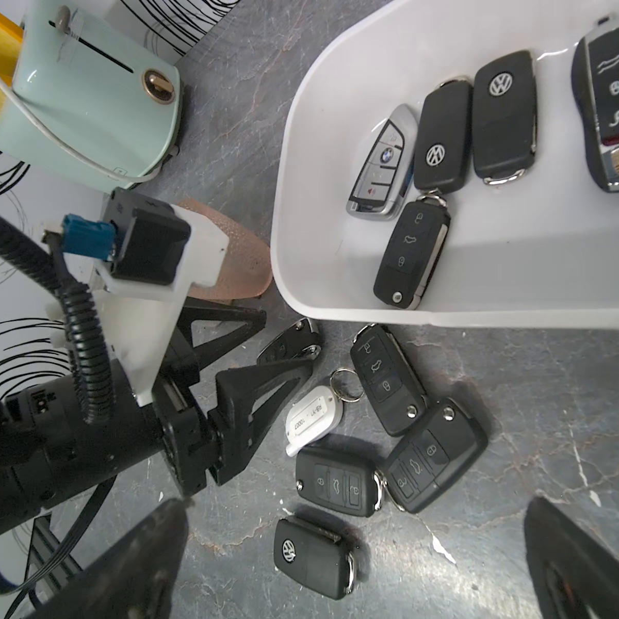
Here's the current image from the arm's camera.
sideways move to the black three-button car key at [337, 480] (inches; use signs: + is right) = -0.5
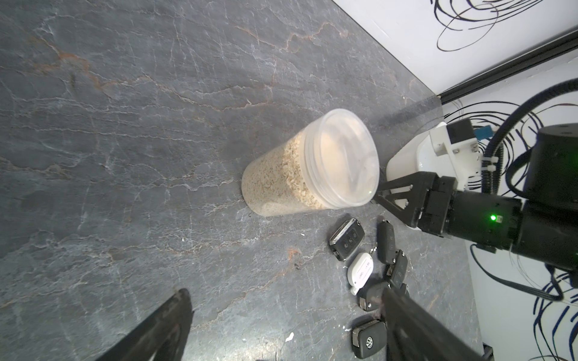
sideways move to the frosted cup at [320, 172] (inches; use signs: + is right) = +0.8
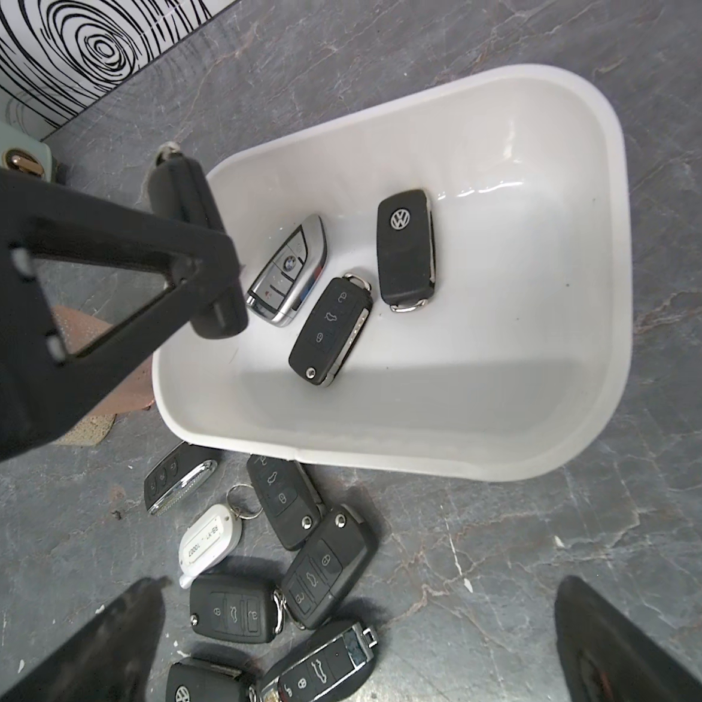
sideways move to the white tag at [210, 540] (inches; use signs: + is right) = -4.0
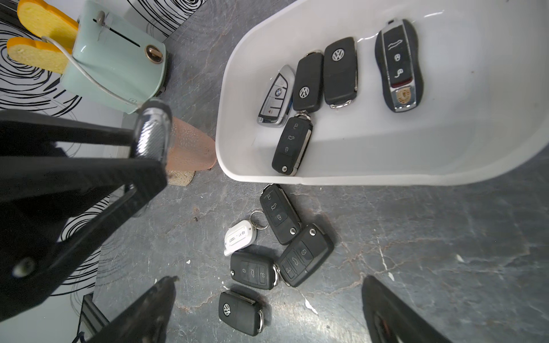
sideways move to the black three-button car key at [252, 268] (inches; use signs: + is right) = -0.8
